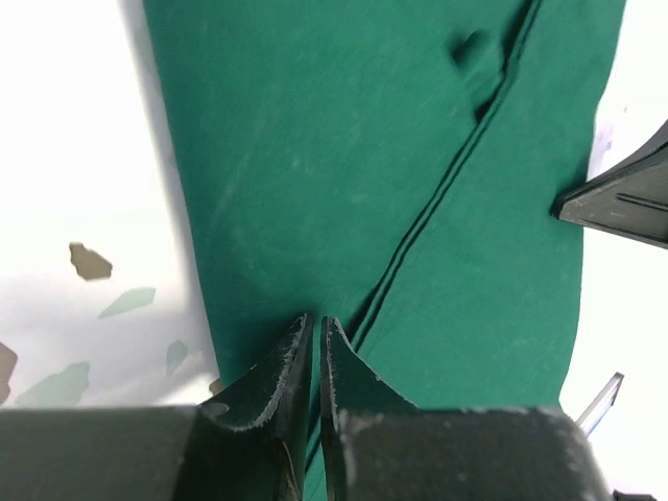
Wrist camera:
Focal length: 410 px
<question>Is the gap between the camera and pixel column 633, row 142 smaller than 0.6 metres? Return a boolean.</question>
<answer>True</answer>
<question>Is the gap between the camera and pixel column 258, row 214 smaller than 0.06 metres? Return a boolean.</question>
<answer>False</answer>
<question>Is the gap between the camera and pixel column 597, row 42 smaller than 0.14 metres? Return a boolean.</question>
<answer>False</answer>
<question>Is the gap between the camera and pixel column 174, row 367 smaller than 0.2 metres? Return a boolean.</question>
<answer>True</answer>
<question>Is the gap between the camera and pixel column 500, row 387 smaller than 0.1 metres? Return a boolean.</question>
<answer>False</answer>
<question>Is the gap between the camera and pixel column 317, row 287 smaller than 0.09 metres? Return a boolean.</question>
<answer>False</answer>
